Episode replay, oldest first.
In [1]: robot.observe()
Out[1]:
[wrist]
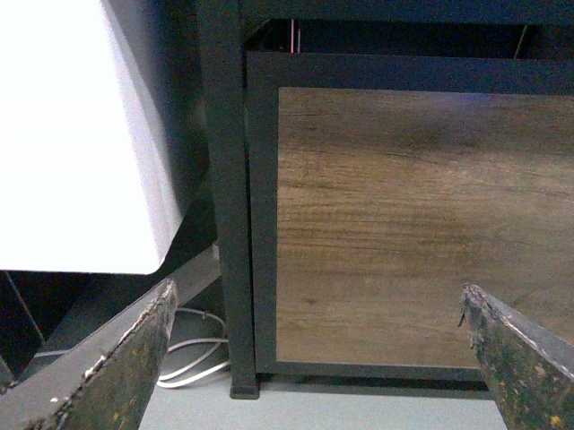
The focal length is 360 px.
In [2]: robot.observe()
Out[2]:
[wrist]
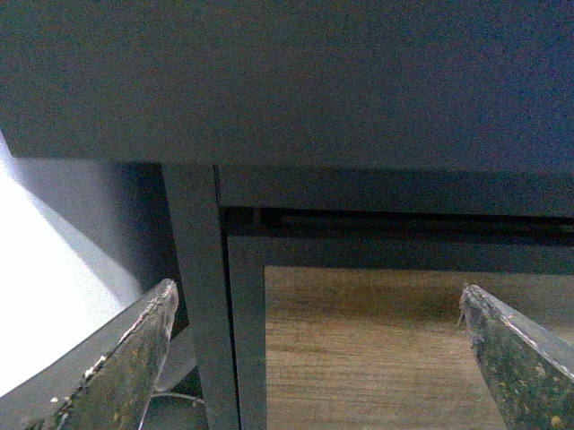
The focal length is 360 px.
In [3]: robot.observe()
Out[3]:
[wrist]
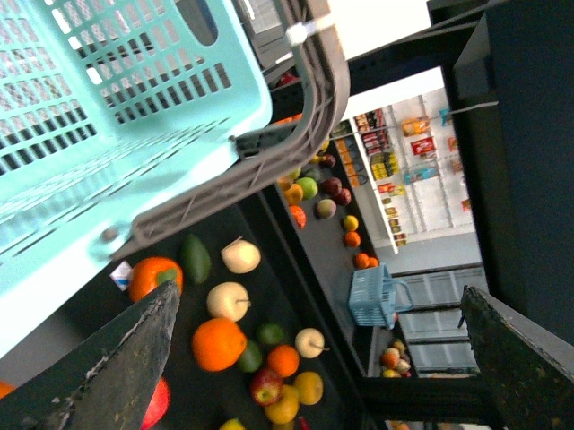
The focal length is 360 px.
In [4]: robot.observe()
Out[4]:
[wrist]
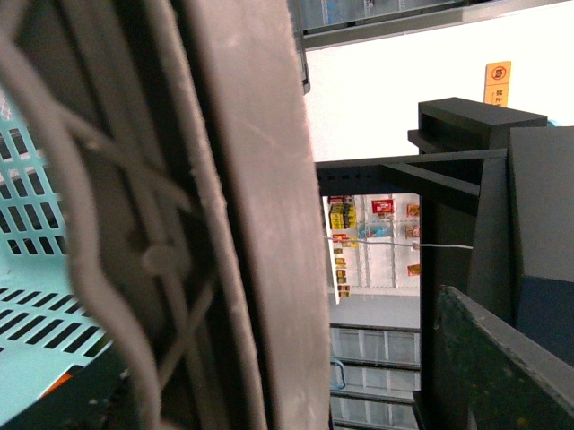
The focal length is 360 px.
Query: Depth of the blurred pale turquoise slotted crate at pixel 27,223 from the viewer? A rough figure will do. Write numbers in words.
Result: Two hundred ninety-two millimetres
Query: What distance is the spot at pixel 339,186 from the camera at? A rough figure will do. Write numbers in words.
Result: Six hundred sixty-nine millimetres
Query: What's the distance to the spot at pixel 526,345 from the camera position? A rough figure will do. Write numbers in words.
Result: Seventy-five millimetres
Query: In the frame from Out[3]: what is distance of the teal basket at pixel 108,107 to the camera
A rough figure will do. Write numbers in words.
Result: Three hundred ninety-seven millimetres
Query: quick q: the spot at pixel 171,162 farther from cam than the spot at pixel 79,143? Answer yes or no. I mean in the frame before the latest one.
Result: No
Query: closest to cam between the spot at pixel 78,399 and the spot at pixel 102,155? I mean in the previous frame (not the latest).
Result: The spot at pixel 78,399
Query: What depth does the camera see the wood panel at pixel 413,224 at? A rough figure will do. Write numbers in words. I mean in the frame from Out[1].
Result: Three hundred seventy-six millimetres
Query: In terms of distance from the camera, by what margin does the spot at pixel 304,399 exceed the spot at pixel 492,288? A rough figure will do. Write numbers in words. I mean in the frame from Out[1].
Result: One hundred eighty-five millimetres
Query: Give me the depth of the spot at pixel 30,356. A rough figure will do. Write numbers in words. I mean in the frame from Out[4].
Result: Two hundred twenty-seven millimetres
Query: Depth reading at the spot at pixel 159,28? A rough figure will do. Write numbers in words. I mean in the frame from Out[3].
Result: Three hundred forty-four millimetres
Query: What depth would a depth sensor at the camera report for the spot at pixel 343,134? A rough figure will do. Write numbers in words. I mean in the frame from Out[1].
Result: Three hundred twenty-four millimetres
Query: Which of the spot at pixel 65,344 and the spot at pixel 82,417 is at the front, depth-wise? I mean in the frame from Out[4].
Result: The spot at pixel 82,417
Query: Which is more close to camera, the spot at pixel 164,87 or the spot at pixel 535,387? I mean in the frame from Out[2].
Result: The spot at pixel 535,387
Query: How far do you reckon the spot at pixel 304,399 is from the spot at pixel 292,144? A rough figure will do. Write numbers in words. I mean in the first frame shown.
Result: Four hundred sixty-six millimetres
